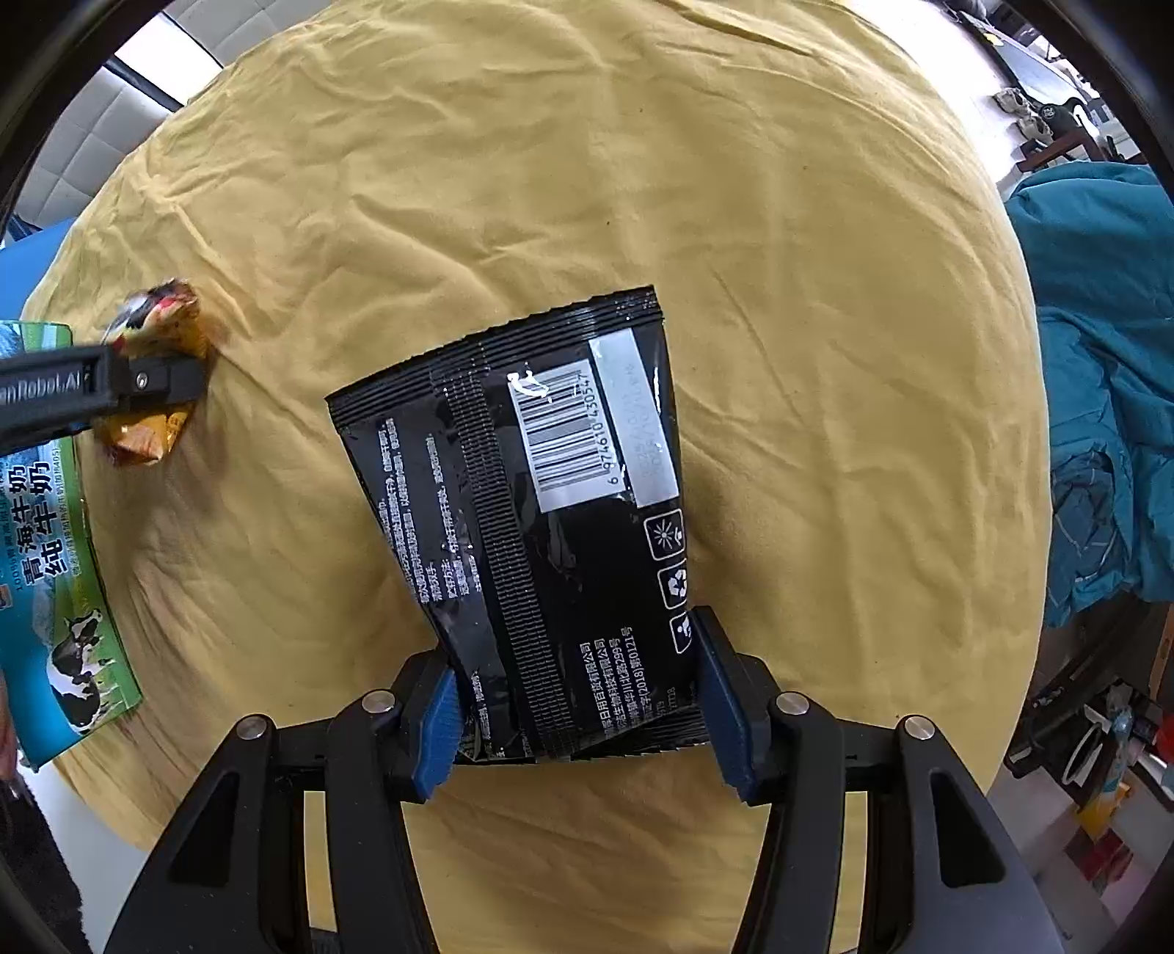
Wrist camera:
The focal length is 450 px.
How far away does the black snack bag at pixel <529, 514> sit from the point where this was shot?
about 88 millimetres

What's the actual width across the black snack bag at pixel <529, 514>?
about 61 millimetres

